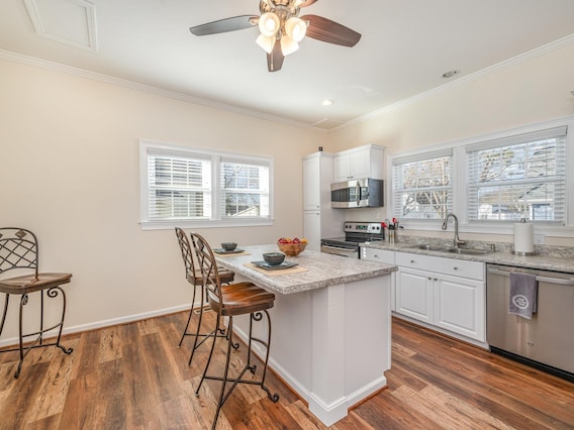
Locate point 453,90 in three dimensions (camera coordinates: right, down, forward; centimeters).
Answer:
(200, -151, 327)

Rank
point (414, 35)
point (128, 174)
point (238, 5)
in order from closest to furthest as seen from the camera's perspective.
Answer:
point (238, 5), point (414, 35), point (128, 174)

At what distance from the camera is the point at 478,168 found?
313 centimetres

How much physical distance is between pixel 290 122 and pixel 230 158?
1307 mm

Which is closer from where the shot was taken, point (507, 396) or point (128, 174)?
point (507, 396)

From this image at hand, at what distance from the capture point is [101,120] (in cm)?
302

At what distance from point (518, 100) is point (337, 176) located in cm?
238

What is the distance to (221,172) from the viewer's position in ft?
12.7

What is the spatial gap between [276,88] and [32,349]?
12.4 feet

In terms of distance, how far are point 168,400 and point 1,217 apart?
2.43 metres

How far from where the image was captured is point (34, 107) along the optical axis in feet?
8.82

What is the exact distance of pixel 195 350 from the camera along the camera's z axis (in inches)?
98.3

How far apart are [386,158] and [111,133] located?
12.1ft

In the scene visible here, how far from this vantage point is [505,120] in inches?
113

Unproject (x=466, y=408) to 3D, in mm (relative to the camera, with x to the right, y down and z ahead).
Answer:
(1171, 1266, 1775)

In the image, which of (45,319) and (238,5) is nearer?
(238,5)

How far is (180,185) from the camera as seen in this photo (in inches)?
140

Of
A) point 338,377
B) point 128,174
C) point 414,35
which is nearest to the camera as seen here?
point 338,377

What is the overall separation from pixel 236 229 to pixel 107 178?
175cm

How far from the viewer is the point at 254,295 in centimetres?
183

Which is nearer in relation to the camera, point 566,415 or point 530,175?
point 566,415

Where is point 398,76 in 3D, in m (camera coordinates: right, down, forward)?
(1.28, -1.60, 3.11)

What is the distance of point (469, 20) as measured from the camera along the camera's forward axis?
2216 mm
